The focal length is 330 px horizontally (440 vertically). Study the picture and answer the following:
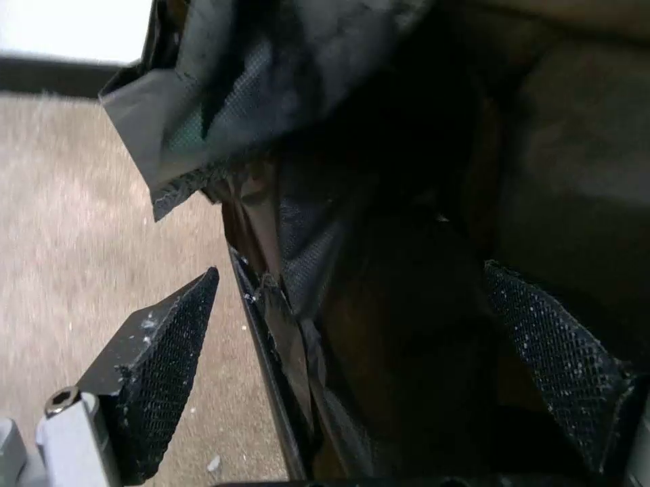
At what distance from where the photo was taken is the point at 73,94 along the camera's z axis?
1.726 feet

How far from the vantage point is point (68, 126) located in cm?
50.7

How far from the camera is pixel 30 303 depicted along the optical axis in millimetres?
389

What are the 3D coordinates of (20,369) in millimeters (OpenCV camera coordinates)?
(-337, 104, 361)

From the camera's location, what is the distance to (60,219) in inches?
17.26

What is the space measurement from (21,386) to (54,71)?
14.00 inches

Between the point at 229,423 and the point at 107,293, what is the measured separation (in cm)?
19.8

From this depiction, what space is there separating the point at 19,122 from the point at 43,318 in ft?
0.902

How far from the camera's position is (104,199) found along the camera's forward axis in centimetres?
45.8

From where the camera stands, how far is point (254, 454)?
34.4 centimetres

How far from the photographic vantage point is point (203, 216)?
1.519 feet

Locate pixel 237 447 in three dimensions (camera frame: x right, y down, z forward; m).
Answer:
(-0.091, 0.160, 0.344)

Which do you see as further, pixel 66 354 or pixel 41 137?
pixel 41 137

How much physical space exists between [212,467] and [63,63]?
19.32 inches

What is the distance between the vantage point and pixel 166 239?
0.441 meters

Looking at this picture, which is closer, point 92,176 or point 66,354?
point 66,354

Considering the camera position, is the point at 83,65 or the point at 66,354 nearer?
the point at 66,354

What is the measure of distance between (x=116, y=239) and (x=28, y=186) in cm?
15.2

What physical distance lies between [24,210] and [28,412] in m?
0.214

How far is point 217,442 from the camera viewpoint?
0.344 m

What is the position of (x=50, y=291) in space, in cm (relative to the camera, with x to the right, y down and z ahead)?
(-33.4, 4.3, 39.6)
